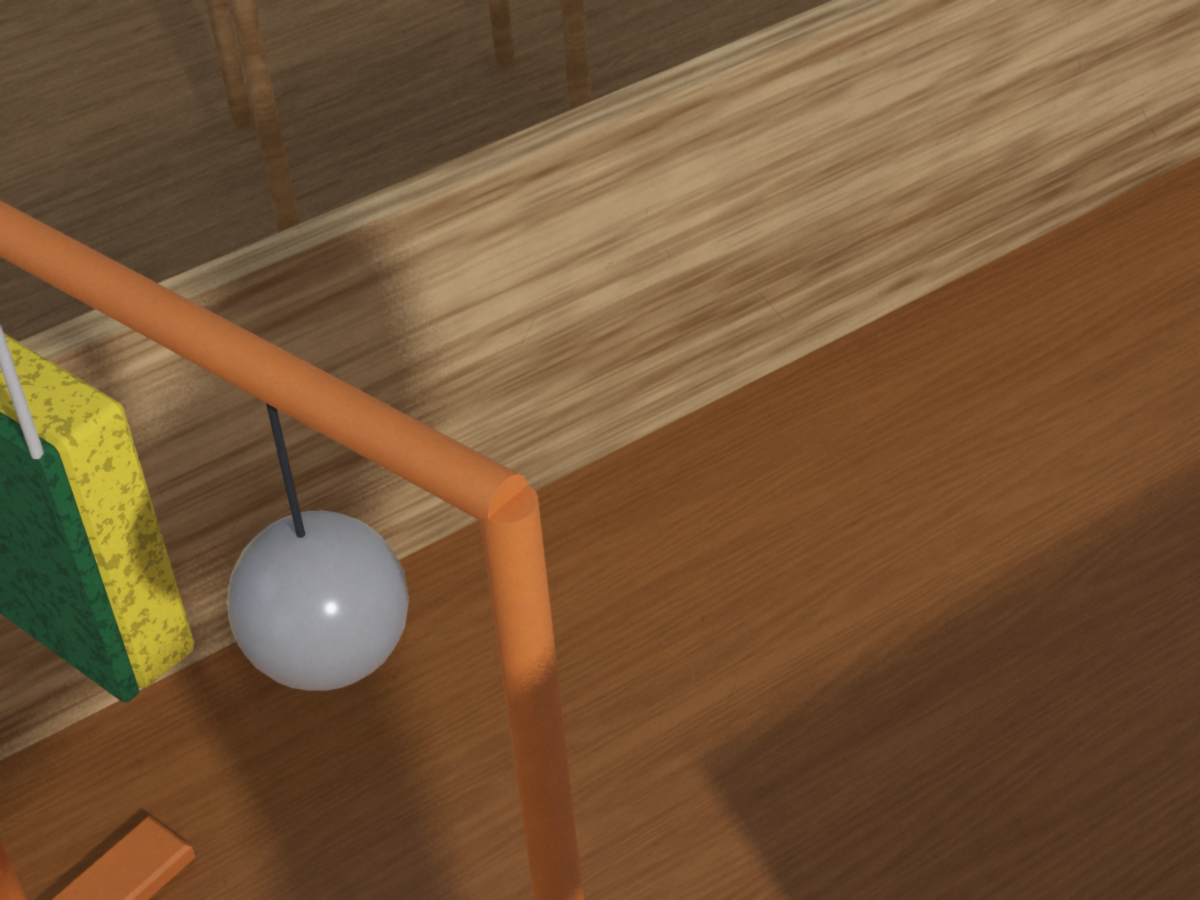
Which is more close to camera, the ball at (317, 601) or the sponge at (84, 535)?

the ball

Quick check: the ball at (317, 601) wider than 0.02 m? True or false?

true

